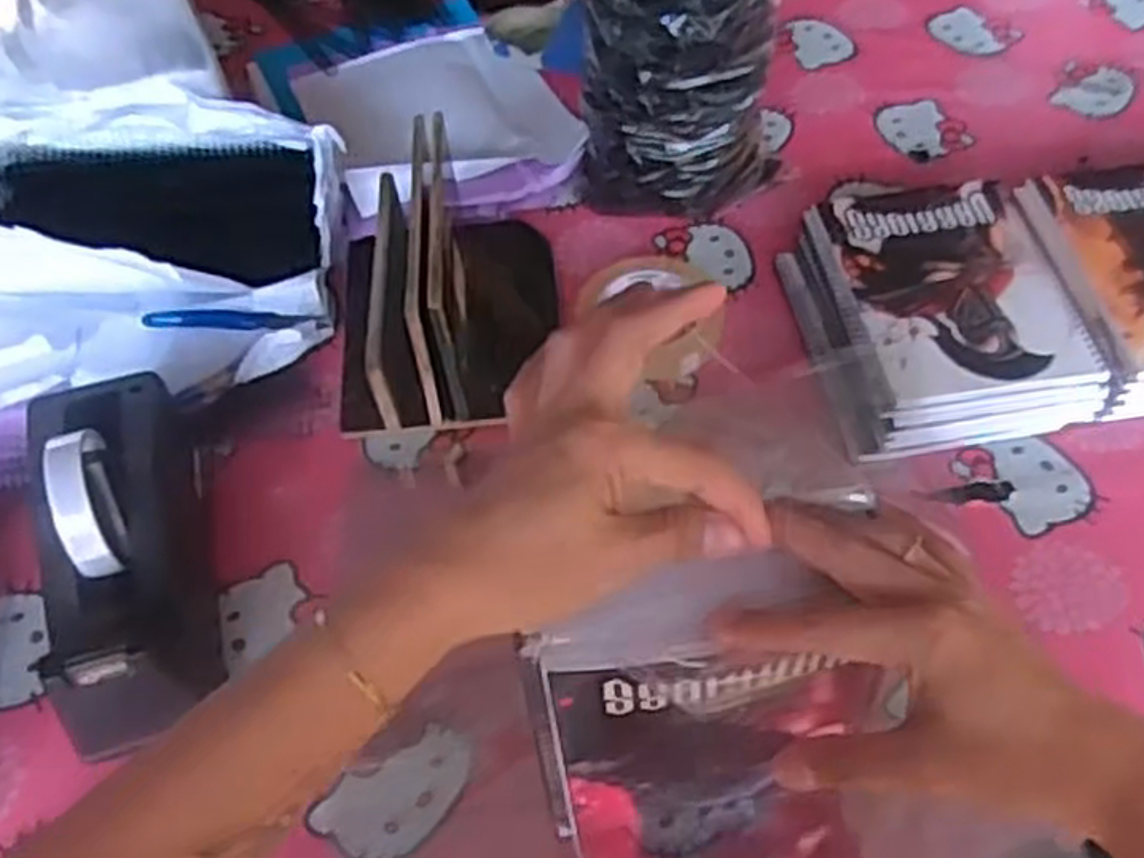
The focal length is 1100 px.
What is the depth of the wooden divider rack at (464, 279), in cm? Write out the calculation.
Opposite edges: (435, 113), (423, 429)
Real span ≈ 21.8 cm
Apparent span = √((435 − 423)² + (429 − 113)²) = 316 px
Depth = focal length × real span ÷ apparent span = 1100 × 21.8 ÷ 316 = 75.9 cm
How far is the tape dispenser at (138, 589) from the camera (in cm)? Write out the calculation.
Opposite edges: (99, 383), (141, 745)
Real span ≈ 20.7 cm
Apparent span = √((141 − 99)² + (745 − 383)²) = 364 px
Depth = focal length × real span ÷ apparent span = 1100 × 20.7 ÷ 364 = 62.6 cm
